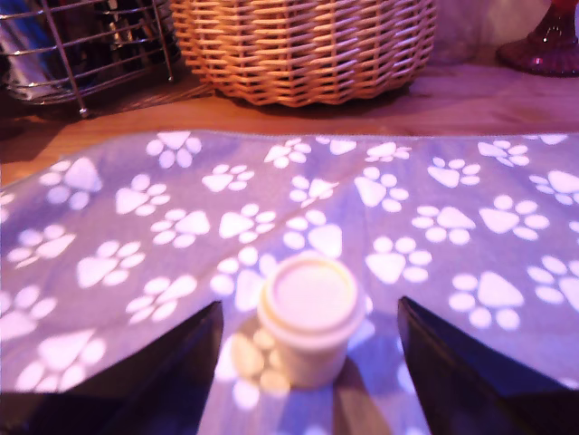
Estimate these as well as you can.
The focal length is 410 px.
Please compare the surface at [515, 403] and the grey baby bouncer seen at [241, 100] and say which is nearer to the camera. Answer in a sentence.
There isn't a grey baby bouncer in this view.
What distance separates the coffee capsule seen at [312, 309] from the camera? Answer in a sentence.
It's 13.0cm away.
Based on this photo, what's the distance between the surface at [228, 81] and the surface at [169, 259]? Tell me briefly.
Around 18.1cm.
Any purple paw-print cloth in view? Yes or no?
yes
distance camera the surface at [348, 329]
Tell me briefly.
Approximately 12.8cm.
